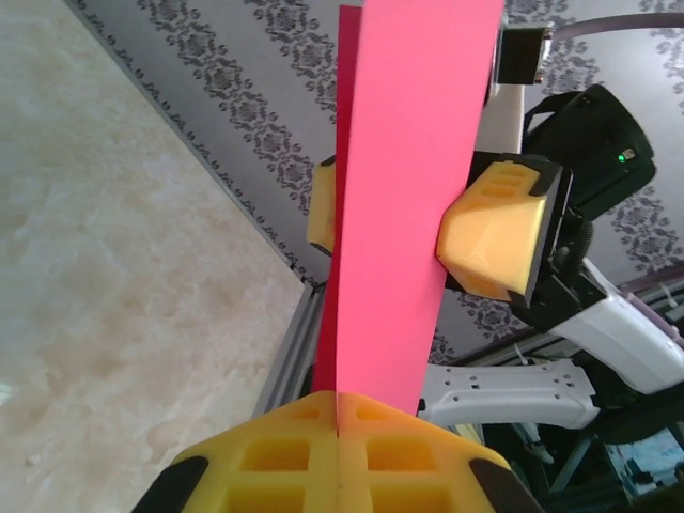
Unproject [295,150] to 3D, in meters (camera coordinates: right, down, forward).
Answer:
(-0.063, -0.175, 0.671)

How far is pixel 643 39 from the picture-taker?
1.727 ft

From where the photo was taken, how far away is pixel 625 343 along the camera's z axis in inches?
14.64

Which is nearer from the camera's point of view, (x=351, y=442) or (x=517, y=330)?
(x=351, y=442)

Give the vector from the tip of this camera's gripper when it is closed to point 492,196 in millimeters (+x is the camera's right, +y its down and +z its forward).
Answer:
(46, -53, 31)

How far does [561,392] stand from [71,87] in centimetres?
63.1

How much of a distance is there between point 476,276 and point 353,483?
8.5 cm

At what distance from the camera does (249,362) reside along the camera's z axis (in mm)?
493

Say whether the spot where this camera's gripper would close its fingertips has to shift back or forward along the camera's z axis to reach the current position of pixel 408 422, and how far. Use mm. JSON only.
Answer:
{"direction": "back", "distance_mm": 19}

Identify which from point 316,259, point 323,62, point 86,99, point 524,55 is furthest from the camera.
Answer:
point 316,259

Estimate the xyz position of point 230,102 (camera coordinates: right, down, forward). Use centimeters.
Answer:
(-16.3, -24.5, 65.0)

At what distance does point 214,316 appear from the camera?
48.2 centimetres

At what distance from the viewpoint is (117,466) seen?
12.51 inches

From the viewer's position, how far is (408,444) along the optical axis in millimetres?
70

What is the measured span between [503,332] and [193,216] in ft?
1.903

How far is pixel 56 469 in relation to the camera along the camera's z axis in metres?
0.285

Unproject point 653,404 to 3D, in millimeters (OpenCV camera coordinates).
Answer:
(309, 140, 404)

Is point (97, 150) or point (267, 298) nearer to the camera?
point (97, 150)

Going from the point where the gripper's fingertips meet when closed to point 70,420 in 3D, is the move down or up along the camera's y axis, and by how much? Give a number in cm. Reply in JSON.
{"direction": "down", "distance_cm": 8.4}

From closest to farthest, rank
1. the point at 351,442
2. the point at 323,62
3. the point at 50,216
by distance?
the point at 351,442 < the point at 50,216 < the point at 323,62

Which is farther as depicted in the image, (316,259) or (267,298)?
(316,259)

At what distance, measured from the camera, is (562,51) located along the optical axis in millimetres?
544

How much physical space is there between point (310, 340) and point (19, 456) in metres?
0.387

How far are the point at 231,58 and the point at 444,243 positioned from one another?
0.608 m

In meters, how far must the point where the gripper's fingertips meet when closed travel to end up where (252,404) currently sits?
0.402

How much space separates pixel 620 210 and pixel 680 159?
0.094 metres

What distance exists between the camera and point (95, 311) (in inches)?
14.39
